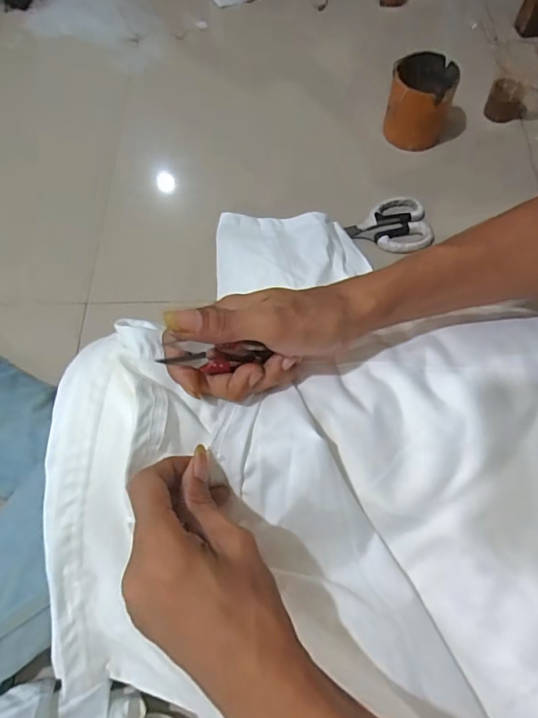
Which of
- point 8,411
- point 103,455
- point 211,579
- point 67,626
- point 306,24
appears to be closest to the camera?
point 211,579

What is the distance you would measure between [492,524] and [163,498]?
0.220 metres

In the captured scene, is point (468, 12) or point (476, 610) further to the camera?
point (468, 12)

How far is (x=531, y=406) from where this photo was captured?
0.332 meters

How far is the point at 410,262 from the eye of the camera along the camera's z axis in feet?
1.051

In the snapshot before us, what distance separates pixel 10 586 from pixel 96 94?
0.758 meters

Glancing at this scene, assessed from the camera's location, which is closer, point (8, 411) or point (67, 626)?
point (67, 626)

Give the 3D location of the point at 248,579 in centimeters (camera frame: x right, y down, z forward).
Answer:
(-1.0, 10.7, 24.8)

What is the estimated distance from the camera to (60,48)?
0.800 meters

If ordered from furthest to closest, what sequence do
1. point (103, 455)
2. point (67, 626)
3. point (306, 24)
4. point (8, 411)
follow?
point (306, 24)
point (8, 411)
point (67, 626)
point (103, 455)

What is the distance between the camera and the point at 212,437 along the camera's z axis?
0.313 meters

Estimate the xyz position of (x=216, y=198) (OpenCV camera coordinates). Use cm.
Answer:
(-8.8, -26.9, 77.1)

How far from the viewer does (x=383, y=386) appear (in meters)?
0.348

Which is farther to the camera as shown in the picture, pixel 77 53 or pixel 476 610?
pixel 77 53

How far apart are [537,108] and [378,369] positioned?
586 mm

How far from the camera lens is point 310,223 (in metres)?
0.566

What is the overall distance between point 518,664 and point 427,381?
7.05 inches

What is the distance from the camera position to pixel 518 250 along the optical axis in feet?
1.063

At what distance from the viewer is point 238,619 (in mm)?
235

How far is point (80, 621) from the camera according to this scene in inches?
13.49

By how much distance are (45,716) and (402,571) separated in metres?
0.324

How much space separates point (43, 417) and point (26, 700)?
0.782ft

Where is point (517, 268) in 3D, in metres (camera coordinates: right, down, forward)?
(0.172, -0.064, 0.327)
